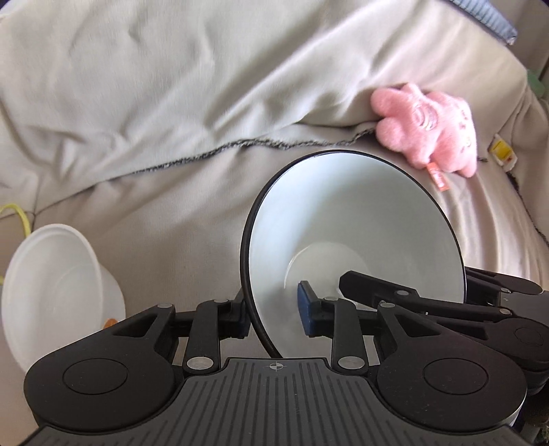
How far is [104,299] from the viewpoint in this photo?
15.3cm

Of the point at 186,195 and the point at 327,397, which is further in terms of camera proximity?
the point at 186,195

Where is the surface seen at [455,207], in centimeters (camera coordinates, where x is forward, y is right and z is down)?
(33.6, 28.7, -3.2)

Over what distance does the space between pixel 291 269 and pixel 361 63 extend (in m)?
0.30

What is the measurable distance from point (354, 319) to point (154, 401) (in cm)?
6.9

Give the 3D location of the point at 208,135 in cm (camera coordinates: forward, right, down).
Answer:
(31.6, -8.8, -12.1)

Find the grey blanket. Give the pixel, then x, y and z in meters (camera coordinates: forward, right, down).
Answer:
(171, 219), at (0.267, -0.115, -0.009)

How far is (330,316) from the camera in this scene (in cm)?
10.1

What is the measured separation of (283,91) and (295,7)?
0.378 ft

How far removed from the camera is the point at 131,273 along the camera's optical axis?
235 mm

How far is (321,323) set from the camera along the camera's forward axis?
0.327 feet

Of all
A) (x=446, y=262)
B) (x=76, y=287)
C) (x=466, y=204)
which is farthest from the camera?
(x=466, y=204)

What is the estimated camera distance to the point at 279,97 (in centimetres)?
30.5

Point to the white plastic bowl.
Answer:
(54, 292)

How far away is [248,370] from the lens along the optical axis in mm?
59

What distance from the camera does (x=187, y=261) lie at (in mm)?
249

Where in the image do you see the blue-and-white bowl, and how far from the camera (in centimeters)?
(352, 240), 17.6 centimeters

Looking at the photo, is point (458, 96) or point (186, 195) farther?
point (458, 96)

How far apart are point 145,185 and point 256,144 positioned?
0.511 feet

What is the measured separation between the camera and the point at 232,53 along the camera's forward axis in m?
0.24
